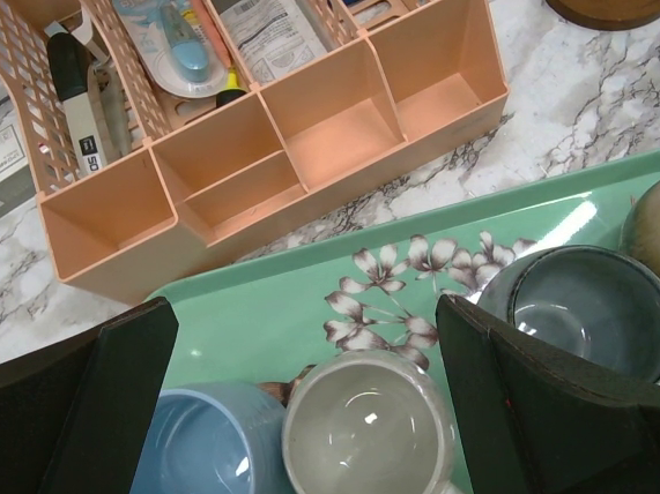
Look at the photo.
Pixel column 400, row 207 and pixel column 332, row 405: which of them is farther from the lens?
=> pixel column 400, row 207
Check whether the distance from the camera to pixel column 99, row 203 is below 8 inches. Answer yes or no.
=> No
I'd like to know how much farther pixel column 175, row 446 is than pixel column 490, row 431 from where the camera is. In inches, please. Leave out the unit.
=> 8.0
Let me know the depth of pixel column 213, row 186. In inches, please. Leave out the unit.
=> 12.3
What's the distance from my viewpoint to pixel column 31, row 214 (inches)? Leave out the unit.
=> 15.7
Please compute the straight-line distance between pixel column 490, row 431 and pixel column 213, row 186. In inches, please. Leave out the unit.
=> 10.0
